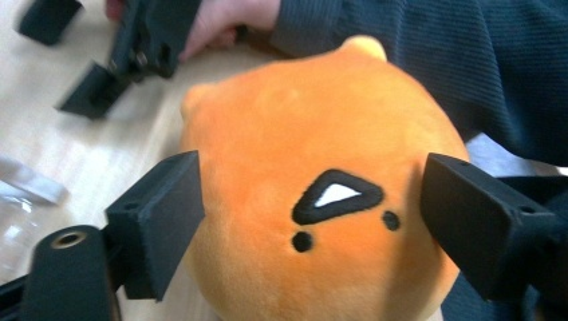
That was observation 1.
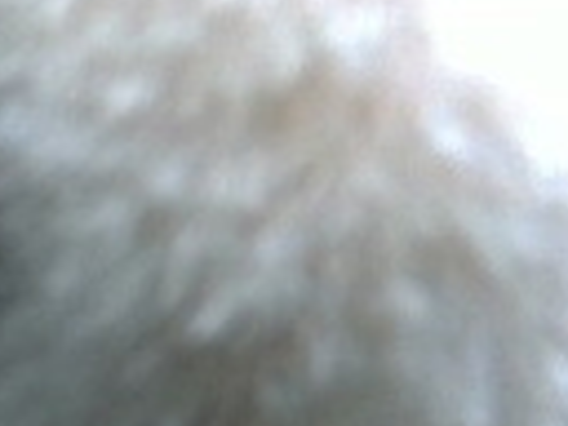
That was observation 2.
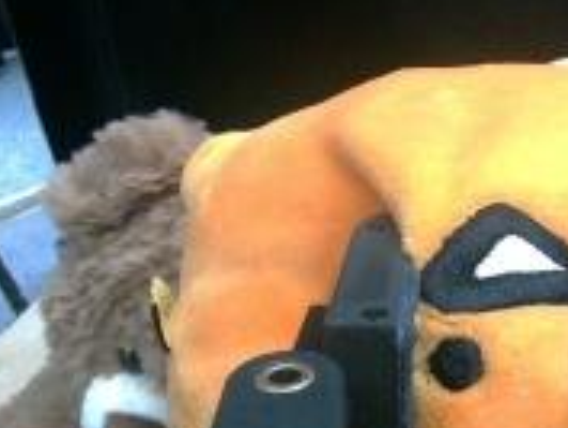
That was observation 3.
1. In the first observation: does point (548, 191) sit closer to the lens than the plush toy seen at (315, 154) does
No.
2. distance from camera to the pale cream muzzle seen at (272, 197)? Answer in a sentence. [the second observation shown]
The distance between the lens and the pale cream muzzle seen at (272, 197) is 0.044m.
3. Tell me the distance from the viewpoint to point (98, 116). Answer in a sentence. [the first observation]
Point (98, 116) sits 0.185m from the camera.
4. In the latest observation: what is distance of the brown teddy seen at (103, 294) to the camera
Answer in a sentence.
The brown teddy seen at (103, 294) lies at roughly 0.231m from the camera.
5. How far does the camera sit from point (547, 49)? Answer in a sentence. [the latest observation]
The distance from the camera to point (547, 49) is 1.208m.
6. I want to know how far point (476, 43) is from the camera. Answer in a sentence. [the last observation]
The range from the camera to point (476, 43) is 1.268m.
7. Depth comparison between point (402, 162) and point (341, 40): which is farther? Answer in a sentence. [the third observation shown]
Comparing point (341, 40) and point (402, 162), the more distant object is point (341, 40).
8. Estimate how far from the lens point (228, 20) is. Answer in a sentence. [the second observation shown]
Point (228, 20) appears at a camera distance of 0.043m.
